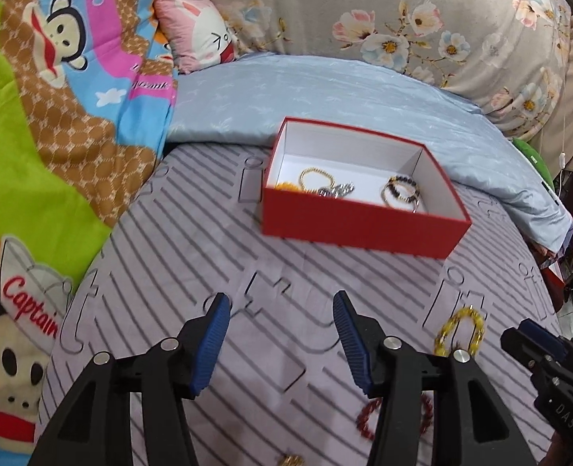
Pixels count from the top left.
Could you figure out which of the spot at (x=228, y=110) and the spot at (x=297, y=303) is farther away?
The spot at (x=228, y=110)
What is the depth value of the spot at (x=219, y=263)?
232mm
Please estimate how far the spot at (x=297, y=303) lies from the spot at (x=395, y=69).
1175mm
